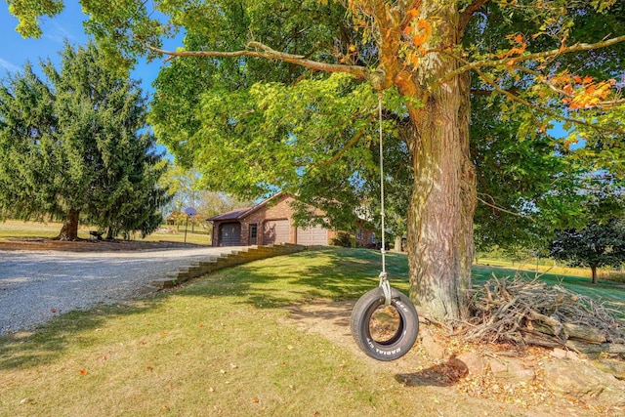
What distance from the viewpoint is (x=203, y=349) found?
483 centimetres

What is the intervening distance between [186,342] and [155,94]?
308 inches

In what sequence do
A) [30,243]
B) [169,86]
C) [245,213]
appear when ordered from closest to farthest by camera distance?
[169,86] → [30,243] → [245,213]

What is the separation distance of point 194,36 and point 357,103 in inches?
239

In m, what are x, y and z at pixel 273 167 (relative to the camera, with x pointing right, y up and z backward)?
(-0.75, 0.80, -5.98)

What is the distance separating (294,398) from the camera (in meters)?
3.83

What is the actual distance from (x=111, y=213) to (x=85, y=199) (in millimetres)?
1615

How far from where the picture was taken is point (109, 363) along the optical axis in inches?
167

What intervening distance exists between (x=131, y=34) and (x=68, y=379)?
7040 millimetres

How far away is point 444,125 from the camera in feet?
19.7

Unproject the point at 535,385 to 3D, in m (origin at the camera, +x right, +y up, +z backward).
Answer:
(3.27, -2.59, -4.50)

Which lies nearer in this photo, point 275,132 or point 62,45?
point 275,132

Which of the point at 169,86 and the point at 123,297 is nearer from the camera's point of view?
the point at 123,297

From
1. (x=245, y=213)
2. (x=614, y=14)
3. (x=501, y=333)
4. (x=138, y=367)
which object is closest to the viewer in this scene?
(x=138, y=367)

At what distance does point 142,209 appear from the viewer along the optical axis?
19734 millimetres

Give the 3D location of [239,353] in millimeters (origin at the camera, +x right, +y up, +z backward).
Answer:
(-1135, -2254, -4793)

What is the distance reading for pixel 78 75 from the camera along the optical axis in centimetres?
1830

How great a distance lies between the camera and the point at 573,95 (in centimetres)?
404

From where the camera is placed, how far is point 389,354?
3.45 metres

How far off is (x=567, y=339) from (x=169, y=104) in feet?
34.7

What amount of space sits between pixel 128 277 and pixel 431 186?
353 inches

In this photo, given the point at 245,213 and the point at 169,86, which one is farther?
the point at 245,213

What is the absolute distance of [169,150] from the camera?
975cm
